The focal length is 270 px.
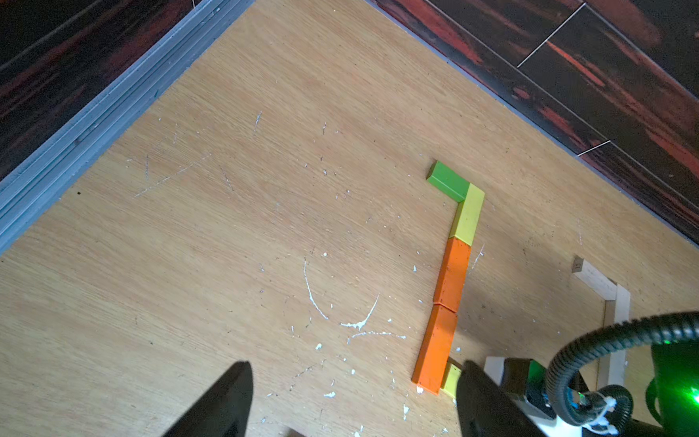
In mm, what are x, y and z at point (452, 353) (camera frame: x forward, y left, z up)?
(329, -128, -157)

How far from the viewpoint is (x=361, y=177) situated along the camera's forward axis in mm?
359

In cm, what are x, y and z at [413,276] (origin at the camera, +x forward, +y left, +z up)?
(34.2, -8.3, -7.0)

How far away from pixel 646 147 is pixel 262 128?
65.7 centimetres

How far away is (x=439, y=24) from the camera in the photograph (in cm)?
45.0

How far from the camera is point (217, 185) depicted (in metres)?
0.296

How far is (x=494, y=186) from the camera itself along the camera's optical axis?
436mm

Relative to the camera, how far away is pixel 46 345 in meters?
0.217

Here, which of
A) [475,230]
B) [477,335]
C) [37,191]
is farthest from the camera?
[475,230]

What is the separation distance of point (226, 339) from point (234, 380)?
0.207m

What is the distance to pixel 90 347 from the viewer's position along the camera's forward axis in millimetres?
226

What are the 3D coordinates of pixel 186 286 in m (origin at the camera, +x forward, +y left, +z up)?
(0.260, 0.161, -0.063)

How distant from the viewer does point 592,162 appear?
0.542 m

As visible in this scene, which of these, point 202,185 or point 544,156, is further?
point 544,156

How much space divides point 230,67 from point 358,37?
0.213m

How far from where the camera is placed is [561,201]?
48.0 centimetres

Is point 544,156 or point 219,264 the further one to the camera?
point 544,156

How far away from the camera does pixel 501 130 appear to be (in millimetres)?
481

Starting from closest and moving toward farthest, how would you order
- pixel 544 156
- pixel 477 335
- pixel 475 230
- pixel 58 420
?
1. pixel 58 420
2. pixel 477 335
3. pixel 475 230
4. pixel 544 156

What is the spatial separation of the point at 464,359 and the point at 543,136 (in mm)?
424

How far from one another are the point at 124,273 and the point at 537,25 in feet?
1.975

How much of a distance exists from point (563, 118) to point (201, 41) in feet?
1.988

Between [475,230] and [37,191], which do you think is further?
[475,230]
